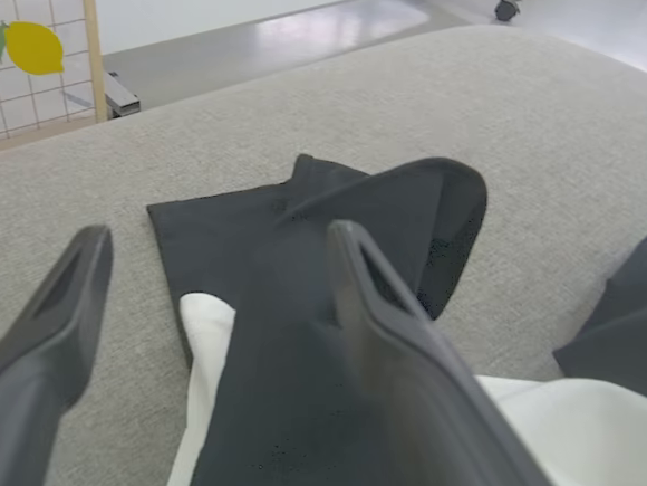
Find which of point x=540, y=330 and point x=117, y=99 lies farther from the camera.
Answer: point x=117, y=99
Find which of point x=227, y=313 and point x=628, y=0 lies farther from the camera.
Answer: point x=628, y=0
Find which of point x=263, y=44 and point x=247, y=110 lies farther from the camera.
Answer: point x=263, y=44
